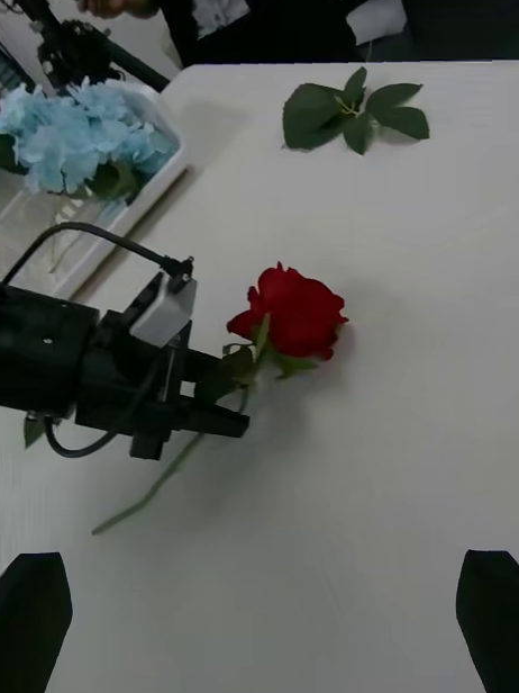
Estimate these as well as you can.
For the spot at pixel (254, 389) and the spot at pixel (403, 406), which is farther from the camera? Probably the spot at pixel (254, 389).
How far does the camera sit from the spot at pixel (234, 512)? The spot at pixel (234, 512) sits about 33 cm away.
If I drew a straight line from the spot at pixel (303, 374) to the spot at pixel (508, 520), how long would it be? Around 17 cm, point to point.
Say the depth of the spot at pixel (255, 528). Somewhere near 32 cm.
